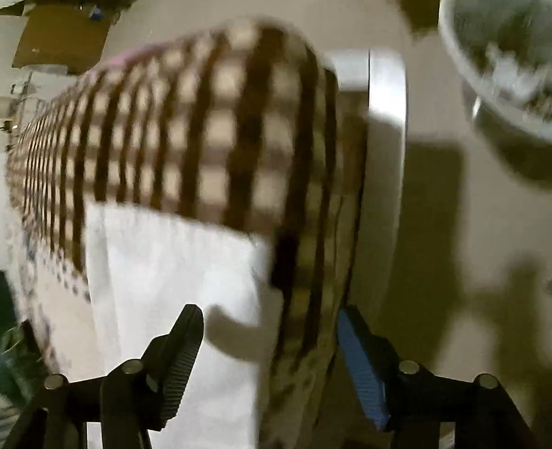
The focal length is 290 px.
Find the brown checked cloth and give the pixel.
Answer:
(197, 117)

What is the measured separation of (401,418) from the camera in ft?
0.169

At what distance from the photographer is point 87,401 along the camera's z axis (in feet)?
0.179

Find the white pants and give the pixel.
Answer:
[174, 284]

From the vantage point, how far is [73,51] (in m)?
1.025

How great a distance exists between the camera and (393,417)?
52mm

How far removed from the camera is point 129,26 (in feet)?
2.481

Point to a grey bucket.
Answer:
[525, 61]

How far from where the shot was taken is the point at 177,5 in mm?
563
